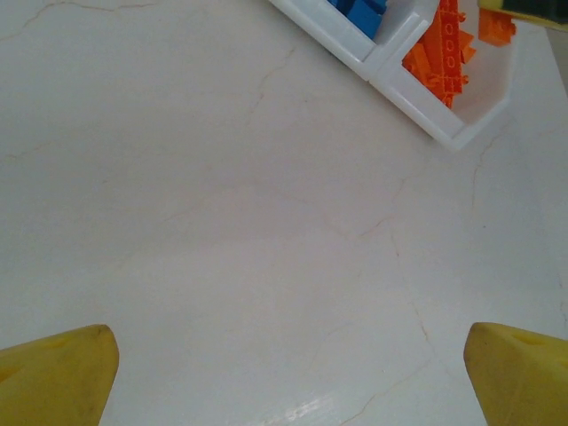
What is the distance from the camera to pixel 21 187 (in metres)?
0.206

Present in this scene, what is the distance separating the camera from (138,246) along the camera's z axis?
0.748 feet

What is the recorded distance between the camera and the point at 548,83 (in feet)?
1.766

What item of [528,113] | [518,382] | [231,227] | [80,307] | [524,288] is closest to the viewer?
[518,382]

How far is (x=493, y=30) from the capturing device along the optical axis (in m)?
0.260

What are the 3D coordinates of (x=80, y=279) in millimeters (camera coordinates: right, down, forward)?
(-124, 40, 209)

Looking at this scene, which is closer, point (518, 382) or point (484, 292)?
point (518, 382)

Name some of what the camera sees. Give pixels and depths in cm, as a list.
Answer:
- held brick (494, 27): 26.0 cm

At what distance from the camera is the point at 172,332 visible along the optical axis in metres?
0.226

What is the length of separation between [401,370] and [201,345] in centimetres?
17.7

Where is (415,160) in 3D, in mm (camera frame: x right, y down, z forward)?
(138, -55, 365)

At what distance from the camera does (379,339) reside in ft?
0.974

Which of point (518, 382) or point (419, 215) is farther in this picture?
point (419, 215)

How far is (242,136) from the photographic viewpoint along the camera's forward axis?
11.03 inches

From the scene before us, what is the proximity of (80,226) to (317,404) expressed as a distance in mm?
208

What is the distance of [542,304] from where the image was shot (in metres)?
0.411

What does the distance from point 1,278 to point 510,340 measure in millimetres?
239

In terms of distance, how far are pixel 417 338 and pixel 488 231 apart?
0.542 feet
